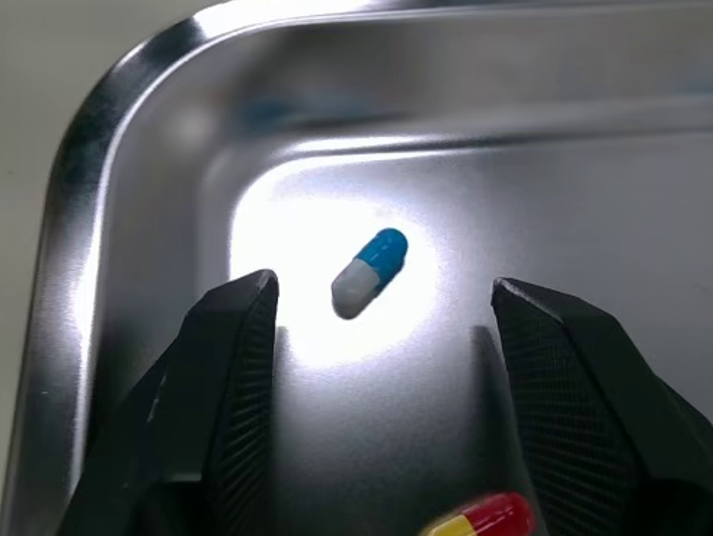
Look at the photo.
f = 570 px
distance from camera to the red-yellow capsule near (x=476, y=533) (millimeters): 100
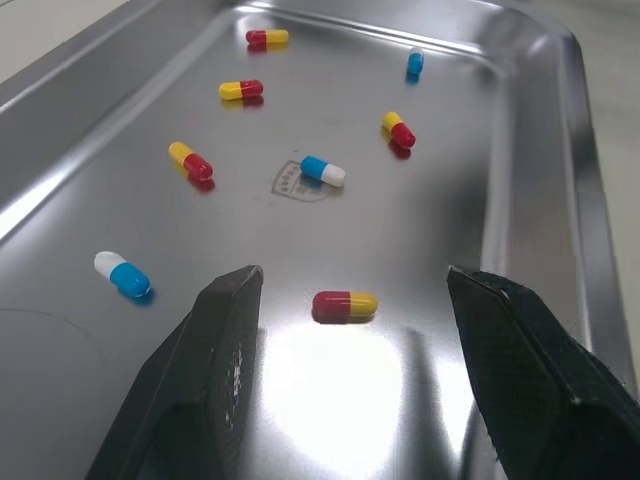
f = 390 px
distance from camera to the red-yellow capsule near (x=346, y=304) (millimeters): 116
